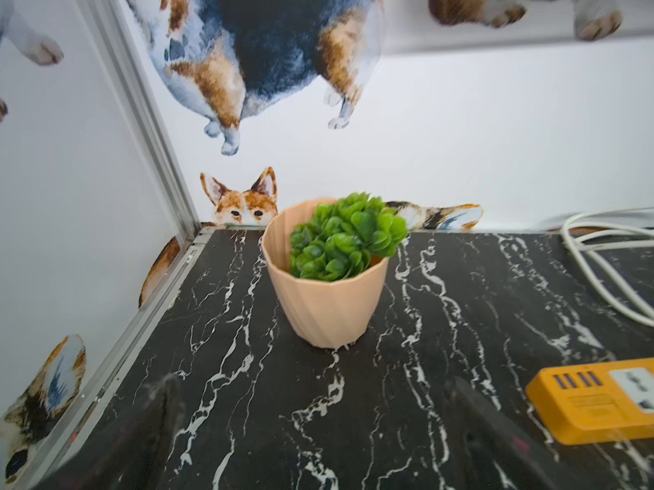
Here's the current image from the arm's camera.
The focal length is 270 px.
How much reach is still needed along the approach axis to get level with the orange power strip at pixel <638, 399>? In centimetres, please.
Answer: 8.6 centimetres.
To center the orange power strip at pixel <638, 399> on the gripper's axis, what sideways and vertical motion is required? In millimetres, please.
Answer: Right by 274 millimetres / down by 129 millimetres.
